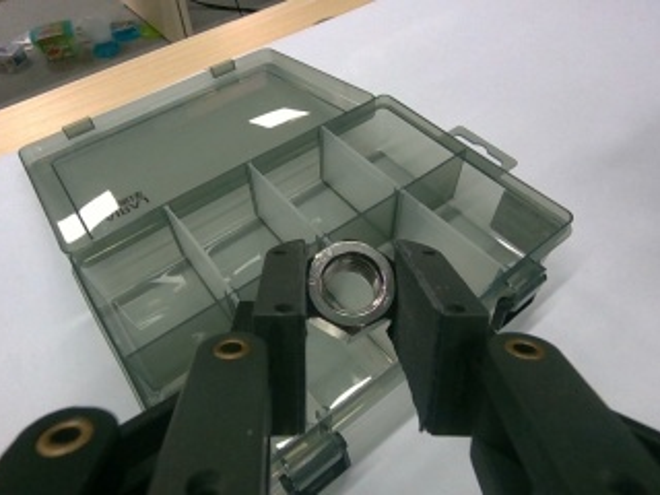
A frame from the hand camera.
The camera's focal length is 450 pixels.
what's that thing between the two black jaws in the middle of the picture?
it's a shiny metal ring-shaped part with a hole through it, like a nut.
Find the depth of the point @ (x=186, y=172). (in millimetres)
around 283 millimetres
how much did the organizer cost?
can't tell from the photo
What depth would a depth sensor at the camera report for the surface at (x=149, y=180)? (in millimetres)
around 277 millimetres
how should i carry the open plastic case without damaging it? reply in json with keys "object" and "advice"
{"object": "open plastic case", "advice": "close the lid and fasten the latches first, then carry it level and avoid straining the hinges"}
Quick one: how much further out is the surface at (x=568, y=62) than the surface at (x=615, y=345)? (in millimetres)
around 149 millimetres
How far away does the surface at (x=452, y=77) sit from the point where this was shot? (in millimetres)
around 352 millimetres
